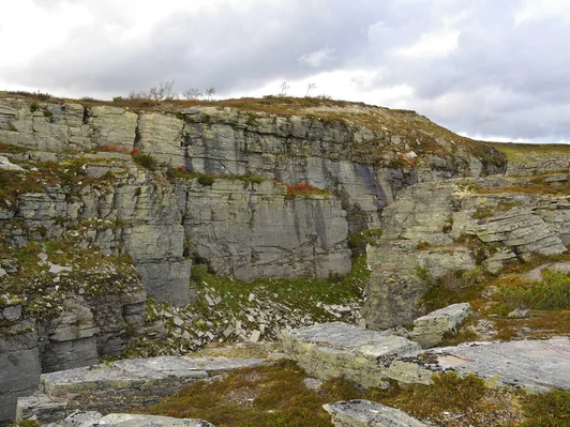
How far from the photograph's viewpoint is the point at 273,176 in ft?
122

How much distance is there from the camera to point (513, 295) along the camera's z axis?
16.2 m

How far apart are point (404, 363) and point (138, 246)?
771 inches

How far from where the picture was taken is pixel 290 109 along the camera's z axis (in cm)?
4741

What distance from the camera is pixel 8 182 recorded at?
2279 cm

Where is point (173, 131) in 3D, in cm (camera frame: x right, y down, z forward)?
(-867, -639, 3287)

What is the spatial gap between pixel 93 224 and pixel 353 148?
2653 cm

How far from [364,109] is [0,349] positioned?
49.8m

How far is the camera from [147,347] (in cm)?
2238

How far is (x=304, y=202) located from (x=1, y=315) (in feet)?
77.5

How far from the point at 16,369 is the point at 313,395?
13.2 m

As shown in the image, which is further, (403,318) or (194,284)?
(194,284)

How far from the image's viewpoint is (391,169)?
1742 inches

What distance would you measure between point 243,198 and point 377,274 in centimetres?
1477

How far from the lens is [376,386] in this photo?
1076 cm

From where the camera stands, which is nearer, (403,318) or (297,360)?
(297,360)

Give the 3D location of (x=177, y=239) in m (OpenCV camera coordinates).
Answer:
(-7.04, 1.68, 27.74)

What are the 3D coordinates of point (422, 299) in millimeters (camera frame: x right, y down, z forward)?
(6429, 4000, 19909)

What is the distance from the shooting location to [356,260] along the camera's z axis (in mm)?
38863

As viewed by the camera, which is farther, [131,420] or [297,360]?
[297,360]

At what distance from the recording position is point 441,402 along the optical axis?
8.56 meters

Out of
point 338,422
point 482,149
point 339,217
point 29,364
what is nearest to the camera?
point 338,422

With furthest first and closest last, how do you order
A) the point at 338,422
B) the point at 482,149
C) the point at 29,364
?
the point at 482,149 → the point at 29,364 → the point at 338,422
